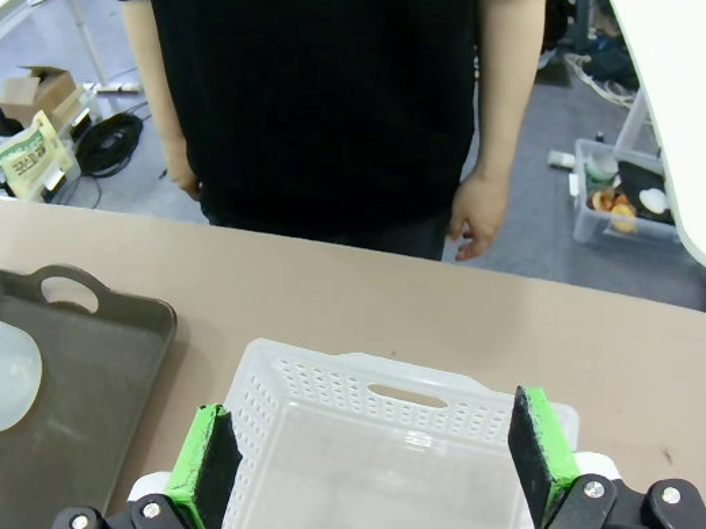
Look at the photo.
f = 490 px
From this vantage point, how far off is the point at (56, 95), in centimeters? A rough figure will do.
Roughly 175 centimeters
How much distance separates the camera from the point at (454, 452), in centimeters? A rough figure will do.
Roughly 33 centimeters
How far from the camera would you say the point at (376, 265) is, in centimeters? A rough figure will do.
Roughly 43 centimeters
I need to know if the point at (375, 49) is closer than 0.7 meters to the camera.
Yes
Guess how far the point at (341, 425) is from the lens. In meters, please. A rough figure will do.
Roughly 0.35 meters
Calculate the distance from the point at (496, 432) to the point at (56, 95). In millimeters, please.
Roughly 2149 millimeters
